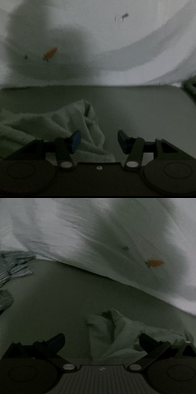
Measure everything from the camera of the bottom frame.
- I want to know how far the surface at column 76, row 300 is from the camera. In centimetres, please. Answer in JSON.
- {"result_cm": 29.6}
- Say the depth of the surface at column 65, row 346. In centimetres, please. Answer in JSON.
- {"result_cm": 19.2}
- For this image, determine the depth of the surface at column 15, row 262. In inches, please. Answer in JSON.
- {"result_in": 12.9}
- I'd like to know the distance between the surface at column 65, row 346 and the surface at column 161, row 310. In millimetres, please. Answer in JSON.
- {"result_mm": 339}
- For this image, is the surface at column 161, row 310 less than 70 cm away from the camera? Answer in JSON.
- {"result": true}
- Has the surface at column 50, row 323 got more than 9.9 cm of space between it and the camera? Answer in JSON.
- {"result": true}
